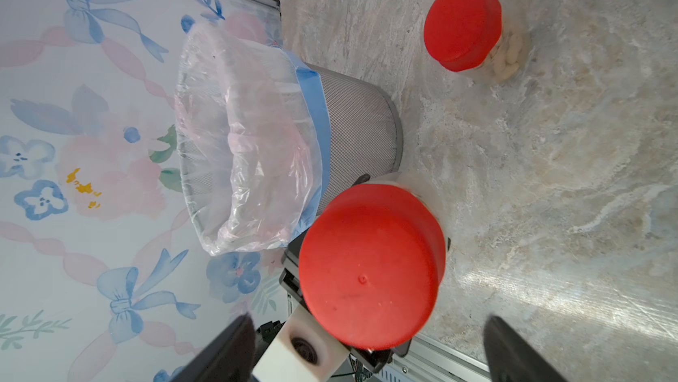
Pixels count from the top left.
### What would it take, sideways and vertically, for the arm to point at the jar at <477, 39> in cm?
Right 9.3 centimeters, up 8.0 centimeters.

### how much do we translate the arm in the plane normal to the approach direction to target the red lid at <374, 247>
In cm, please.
Right 0.0 centimeters, up 1.3 centimeters.

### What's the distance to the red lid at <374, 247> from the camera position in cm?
11.1 centimeters.

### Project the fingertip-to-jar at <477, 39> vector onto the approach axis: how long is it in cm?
21.1 centimeters.

